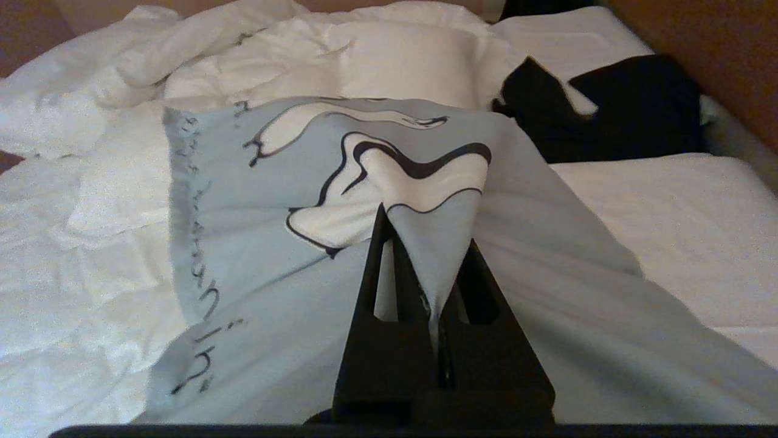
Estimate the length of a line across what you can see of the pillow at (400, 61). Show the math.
Real size ≈ 37.1 cm
Edge pixels: (340, 56), (474, 69)
Size in pixels = √((474 − 340)² + (69 − 56)²) = 135 px
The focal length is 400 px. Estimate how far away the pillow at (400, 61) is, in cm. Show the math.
Depth = focal length × real size ÷ size in pixels = 400 × 37.1 ÷ 135 = 109.9 cm
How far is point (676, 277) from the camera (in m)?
0.60
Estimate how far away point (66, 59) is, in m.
1.08
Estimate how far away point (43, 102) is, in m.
1.02
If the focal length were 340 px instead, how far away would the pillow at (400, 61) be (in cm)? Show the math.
Depth = focal length × real size ÷ size in pixels = 340 × 37.1 ÷ 135 = 93.4 cm
